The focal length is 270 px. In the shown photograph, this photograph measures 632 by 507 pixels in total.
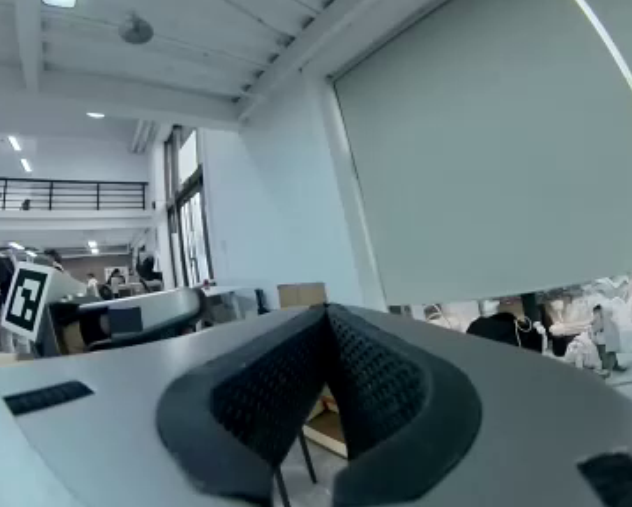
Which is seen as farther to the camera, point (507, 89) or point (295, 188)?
point (295, 188)

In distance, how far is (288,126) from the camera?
2007mm

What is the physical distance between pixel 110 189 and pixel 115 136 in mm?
1377

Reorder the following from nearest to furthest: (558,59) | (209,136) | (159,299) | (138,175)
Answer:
(159,299)
(558,59)
(209,136)
(138,175)

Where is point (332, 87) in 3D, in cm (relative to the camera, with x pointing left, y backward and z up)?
(-12.9, -183.5, 132.1)

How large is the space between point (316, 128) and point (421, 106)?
77.2 cm

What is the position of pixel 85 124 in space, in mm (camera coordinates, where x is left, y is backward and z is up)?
(5399, -4509, 2579)

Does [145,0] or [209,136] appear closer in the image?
[145,0]

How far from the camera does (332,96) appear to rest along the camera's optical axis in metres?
1.831

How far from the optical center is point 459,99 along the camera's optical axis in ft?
3.946

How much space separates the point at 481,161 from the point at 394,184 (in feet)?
1.868

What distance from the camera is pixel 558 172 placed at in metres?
0.954

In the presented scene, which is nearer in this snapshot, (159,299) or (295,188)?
(159,299)

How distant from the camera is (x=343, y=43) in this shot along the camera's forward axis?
4.893ft

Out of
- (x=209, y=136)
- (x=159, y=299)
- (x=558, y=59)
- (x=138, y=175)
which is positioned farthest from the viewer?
(x=138, y=175)

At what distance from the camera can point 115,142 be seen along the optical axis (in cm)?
539.8

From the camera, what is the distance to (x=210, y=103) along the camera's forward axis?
223.9cm

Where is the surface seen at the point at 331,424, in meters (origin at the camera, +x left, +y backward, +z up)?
(-0.092, -1.790, -1.197)

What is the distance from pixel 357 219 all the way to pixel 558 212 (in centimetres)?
120.7

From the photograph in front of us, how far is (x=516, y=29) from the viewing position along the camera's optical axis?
84.9 cm

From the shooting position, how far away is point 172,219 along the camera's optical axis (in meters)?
5.540

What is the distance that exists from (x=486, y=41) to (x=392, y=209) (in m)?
1.187

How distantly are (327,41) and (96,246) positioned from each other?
22.884ft
